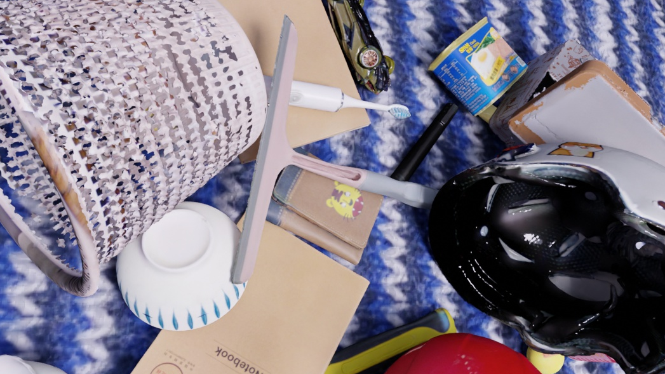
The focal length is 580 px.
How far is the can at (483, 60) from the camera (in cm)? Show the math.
Endpoints: (452, 93), (505, 41)
Actual span: about 9.0 cm
Span in the image = sqrt((505 - 452)^2 + (93 - 41)^2) = 74 px
Depth = focal length * actual span / span in the image = 580 * 9.0 / 74 = 70.5 cm
